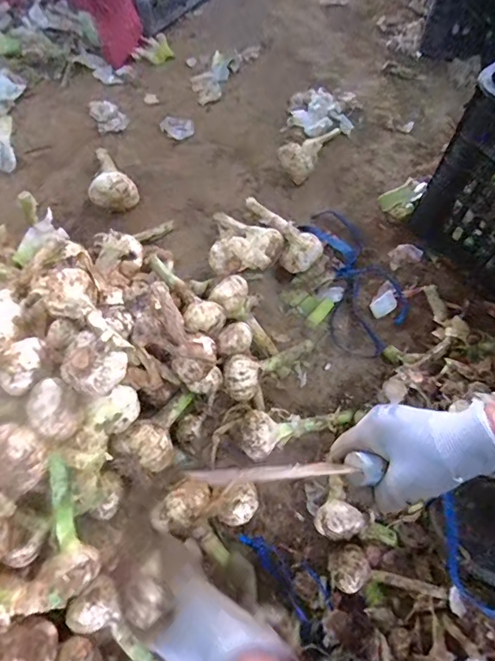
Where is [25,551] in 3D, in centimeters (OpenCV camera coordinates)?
(-19.6, 19.4, 40.8)

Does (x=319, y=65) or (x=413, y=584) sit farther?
(x=319, y=65)

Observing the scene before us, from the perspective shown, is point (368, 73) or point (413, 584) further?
point (368, 73)

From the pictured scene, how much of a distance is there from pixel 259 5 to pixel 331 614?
3.056 feet

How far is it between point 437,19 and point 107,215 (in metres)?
0.58

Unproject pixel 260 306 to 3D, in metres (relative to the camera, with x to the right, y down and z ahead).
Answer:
(0.016, -0.030, 0.577)

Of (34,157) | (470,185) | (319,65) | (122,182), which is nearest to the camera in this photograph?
(470,185)

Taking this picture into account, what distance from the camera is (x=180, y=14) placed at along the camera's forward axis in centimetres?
78.2

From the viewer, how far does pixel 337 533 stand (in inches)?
17.55

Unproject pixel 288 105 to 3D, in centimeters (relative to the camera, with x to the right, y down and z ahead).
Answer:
(6.4, -34.8, 71.6)

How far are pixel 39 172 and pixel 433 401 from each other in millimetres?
606

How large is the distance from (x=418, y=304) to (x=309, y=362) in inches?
6.37

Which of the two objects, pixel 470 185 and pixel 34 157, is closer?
pixel 470 185

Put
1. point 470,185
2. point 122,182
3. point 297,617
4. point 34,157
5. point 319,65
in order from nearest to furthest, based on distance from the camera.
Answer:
point 297,617 → point 470,185 → point 122,182 → point 34,157 → point 319,65

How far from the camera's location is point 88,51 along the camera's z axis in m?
0.76

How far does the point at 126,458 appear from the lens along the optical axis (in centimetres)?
46.4

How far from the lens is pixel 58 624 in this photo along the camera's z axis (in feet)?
1.35

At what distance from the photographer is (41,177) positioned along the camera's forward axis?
658mm

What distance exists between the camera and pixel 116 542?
1.570 feet

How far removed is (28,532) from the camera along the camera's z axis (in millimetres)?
410

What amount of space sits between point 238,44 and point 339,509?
72.6cm

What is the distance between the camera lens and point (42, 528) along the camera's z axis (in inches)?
16.66

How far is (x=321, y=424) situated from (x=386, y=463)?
146 millimetres
